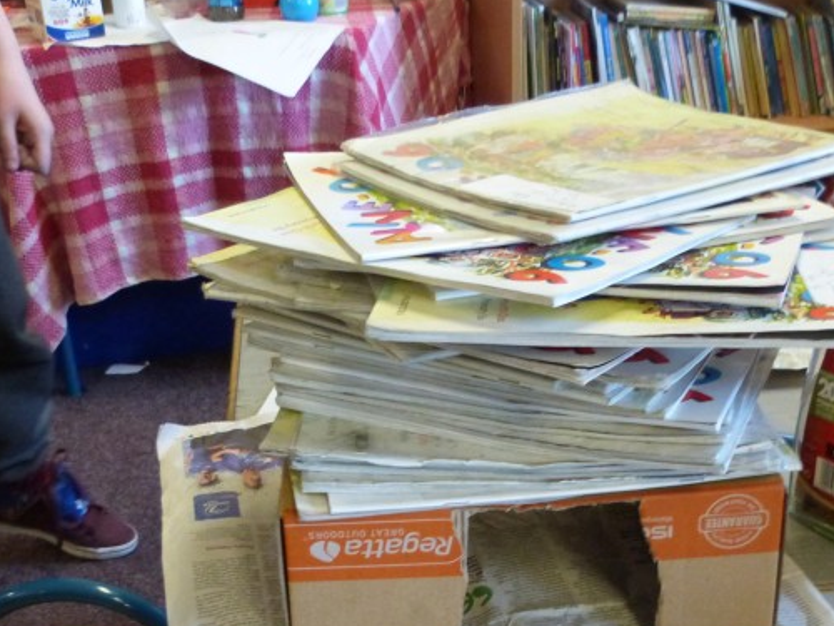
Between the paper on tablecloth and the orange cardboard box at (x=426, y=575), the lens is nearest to the orange cardboard box.
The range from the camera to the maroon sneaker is 1.87 meters.
